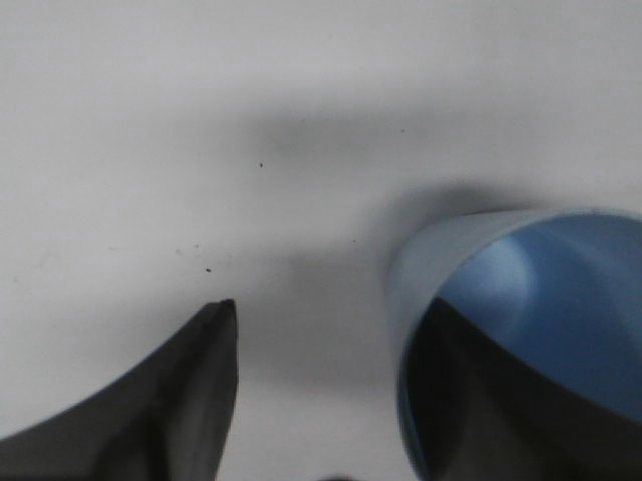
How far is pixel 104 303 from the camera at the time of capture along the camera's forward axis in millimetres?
181

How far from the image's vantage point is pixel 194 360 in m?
0.093

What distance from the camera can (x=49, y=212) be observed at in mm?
176

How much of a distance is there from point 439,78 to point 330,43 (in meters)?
0.042

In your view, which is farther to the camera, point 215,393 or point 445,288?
point 445,288

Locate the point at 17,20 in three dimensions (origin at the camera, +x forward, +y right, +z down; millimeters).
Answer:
(168, -104, -67)

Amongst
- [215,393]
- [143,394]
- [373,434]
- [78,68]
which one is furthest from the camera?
[373,434]

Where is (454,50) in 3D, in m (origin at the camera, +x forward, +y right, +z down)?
(0.182, 0.049, -0.062)

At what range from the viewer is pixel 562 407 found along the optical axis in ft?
0.241

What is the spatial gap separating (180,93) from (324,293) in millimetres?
90

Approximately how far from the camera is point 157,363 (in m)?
0.089

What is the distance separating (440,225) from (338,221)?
38mm

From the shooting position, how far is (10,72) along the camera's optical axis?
0.557ft

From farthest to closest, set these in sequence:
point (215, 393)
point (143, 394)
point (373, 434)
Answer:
point (373, 434)
point (215, 393)
point (143, 394)

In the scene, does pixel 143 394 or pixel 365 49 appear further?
pixel 365 49

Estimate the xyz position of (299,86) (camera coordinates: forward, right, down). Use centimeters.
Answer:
(17.9, -0.8, -4.8)

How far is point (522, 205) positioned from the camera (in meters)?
0.192

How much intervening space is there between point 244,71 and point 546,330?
142 millimetres

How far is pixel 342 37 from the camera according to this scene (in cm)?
17.9

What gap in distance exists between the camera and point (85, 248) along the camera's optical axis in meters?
0.178

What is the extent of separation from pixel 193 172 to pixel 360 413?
0.113 metres

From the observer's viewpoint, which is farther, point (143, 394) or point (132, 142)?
point (132, 142)

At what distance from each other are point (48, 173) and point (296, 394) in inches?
4.77
